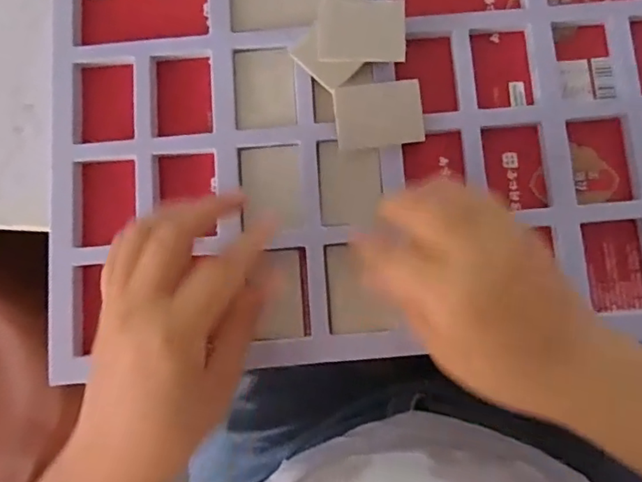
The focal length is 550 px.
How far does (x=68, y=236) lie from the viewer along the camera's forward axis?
0.356 meters

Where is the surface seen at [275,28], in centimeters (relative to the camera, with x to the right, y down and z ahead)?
(-3.0, -14.0, 35.0)

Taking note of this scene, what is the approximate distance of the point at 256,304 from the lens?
0.987 feet

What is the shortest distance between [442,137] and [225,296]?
0.167 m

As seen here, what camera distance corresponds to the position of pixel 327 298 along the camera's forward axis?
1.131ft

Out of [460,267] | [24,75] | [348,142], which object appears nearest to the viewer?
[460,267]

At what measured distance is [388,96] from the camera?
325mm

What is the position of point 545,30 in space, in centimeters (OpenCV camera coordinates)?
(14.5, -13.6, 33.3)

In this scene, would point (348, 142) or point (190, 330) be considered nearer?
point (190, 330)

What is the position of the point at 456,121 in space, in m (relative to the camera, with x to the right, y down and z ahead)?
(0.087, -0.076, 0.340)

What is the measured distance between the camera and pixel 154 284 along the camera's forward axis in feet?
0.895

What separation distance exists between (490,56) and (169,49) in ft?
0.697

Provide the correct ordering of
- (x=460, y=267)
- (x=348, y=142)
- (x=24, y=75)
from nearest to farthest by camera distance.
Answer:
(x=460, y=267), (x=348, y=142), (x=24, y=75)

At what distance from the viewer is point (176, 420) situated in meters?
0.278

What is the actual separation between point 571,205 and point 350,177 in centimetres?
13.7

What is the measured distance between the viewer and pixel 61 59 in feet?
1.161

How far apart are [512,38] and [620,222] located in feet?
0.452

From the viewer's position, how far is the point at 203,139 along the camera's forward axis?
349mm

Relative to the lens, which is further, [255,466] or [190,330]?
[255,466]

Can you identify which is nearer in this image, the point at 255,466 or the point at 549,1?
the point at 549,1

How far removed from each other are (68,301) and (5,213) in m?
0.125

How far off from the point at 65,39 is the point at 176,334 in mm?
219

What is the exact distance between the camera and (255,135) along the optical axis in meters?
0.347
